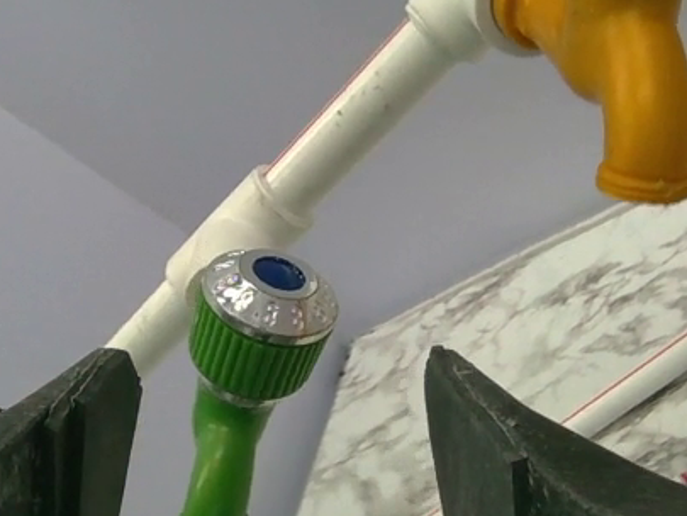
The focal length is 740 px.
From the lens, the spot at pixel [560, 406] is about 0.665 meters away.
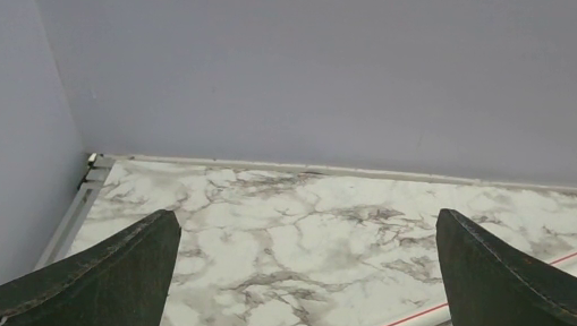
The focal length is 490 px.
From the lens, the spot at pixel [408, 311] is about 0.571 meters away.
